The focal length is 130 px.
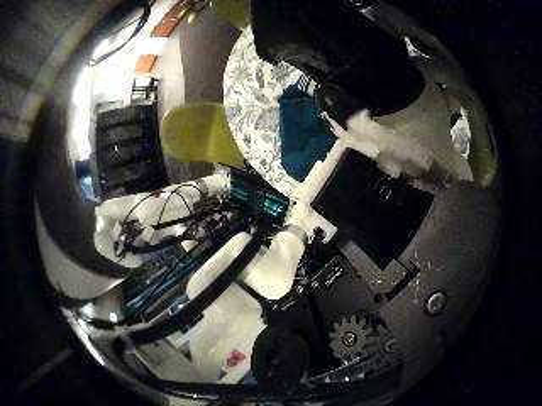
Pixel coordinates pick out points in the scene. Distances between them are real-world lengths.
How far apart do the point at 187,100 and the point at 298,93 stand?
249.1cm

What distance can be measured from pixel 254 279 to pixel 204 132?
1.073 m

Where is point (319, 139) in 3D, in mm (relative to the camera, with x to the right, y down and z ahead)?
(117, -143, 280)

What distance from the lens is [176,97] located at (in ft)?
5.431

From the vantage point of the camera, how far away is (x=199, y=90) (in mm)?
1447

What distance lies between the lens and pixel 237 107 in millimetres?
411

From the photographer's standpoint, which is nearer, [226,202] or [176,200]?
[176,200]

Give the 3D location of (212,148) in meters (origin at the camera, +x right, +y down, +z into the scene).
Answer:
(-0.492, -0.443, 1.009)

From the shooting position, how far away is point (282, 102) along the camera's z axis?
0.266m

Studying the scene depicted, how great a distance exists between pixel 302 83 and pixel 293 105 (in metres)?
0.083

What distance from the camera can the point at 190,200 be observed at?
456 mm

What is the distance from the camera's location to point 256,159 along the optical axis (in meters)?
0.454

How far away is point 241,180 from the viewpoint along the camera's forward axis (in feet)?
1.977

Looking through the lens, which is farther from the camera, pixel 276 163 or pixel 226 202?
pixel 226 202

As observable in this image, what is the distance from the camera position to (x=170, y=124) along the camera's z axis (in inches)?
26.62

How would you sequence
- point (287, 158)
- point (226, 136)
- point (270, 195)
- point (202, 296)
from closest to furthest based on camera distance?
1. point (202, 296)
2. point (287, 158)
3. point (270, 195)
4. point (226, 136)

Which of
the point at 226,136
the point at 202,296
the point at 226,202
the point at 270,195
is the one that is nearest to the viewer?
the point at 202,296

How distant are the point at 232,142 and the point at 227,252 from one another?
1026mm

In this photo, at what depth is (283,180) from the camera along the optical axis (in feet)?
1.416

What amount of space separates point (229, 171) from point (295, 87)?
0.469 metres

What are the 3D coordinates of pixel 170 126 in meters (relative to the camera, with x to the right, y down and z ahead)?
(-0.705, -0.521, 0.684)

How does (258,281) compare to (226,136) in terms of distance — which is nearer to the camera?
(258,281)

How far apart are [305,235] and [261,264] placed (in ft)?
0.558
